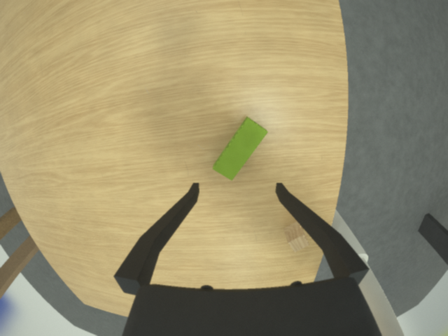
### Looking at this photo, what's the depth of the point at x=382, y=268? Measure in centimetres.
~136.1 cm.

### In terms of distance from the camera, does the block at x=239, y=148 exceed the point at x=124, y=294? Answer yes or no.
No.

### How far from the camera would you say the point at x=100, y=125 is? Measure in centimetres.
~26.6 cm.

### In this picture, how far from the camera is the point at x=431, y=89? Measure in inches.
~27.9 in.

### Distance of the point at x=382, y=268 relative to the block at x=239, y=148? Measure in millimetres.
~2218 mm.

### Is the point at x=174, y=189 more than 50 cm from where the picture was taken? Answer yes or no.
No.

